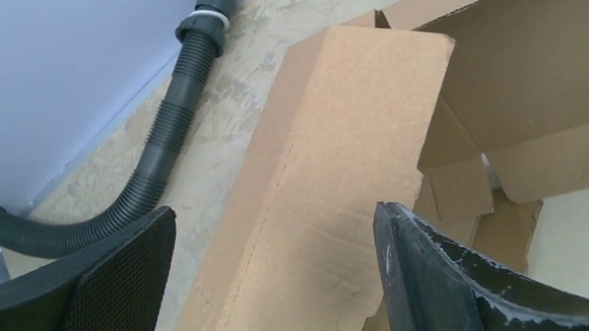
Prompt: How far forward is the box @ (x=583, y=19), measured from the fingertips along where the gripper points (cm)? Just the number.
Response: 14.8

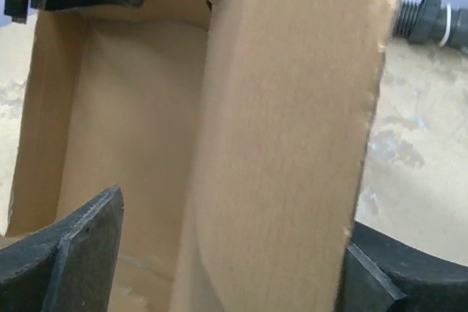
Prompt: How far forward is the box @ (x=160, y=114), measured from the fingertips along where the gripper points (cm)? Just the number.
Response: 19.3

